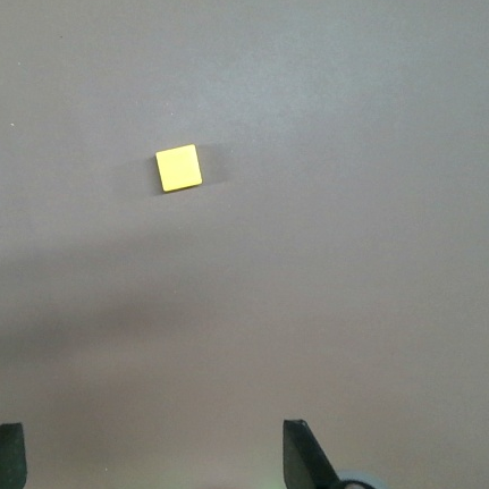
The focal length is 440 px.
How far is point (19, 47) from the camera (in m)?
0.565
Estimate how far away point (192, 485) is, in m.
0.713
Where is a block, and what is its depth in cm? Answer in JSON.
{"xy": [178, 167], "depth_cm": 56.9}
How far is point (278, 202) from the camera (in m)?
0.606
